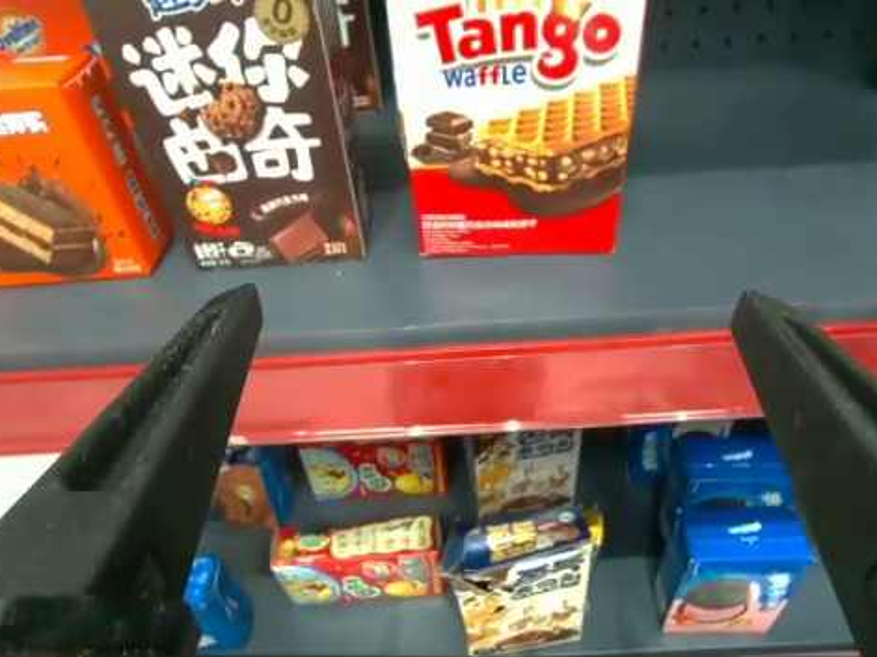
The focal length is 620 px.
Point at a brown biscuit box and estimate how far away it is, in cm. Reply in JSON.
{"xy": [235, 95], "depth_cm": 25.4}
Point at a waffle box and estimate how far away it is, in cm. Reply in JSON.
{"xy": [516, 71], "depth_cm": 25.0}
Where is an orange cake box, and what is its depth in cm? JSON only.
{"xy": [8, 203], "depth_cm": 28.7}
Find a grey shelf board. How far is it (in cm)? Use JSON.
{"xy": [840, 196], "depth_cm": 34.2}
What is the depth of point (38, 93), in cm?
25.3
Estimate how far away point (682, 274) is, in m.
0.297
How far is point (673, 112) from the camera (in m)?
0.426
